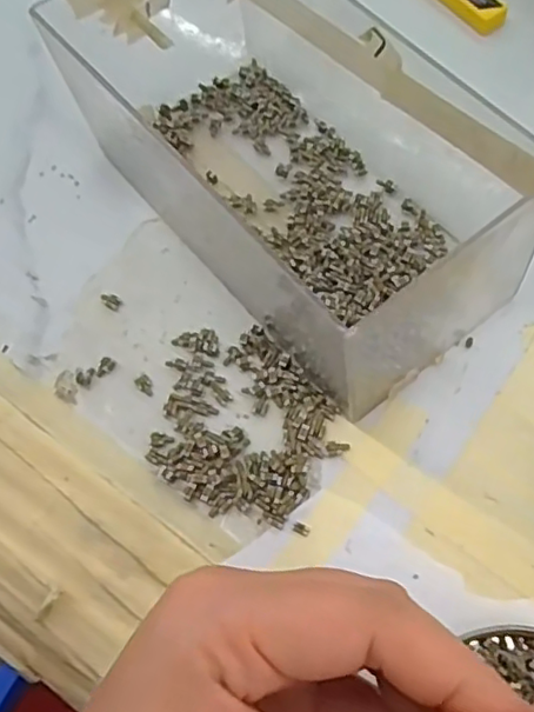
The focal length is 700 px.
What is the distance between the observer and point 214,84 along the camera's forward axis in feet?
1.095

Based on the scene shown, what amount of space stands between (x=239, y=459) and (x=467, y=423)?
8.4 cm

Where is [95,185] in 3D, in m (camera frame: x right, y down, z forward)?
(-0.075, -0.074, 0.324)

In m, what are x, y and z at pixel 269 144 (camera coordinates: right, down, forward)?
(0.002, -0.092, 0.317)

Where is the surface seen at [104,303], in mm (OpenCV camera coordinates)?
(-65, -21, 292)

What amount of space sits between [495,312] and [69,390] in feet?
0.547

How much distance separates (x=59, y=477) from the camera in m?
0.253

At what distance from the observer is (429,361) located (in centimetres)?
25.8

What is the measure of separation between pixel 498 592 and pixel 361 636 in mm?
94

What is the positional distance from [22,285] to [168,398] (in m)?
0.084

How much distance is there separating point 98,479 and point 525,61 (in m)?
0.262

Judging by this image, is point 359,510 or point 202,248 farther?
point 202,248

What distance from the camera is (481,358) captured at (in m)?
0.260

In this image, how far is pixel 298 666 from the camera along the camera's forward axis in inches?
5.63

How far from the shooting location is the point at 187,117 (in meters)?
0.328

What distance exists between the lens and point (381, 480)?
24.3 centimetres

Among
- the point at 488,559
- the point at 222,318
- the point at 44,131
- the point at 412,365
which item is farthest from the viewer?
the point at 44,131

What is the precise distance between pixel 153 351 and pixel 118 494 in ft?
0.195

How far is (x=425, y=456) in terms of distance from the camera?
0.805 ft

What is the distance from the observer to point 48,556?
0.785ft

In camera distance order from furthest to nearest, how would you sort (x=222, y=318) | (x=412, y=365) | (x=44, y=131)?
(x=44, y=131), (x=222, y=318), (x=412, y=365)

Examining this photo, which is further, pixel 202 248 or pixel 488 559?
pixel 202 248

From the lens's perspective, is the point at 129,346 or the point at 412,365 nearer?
the point at 412,365
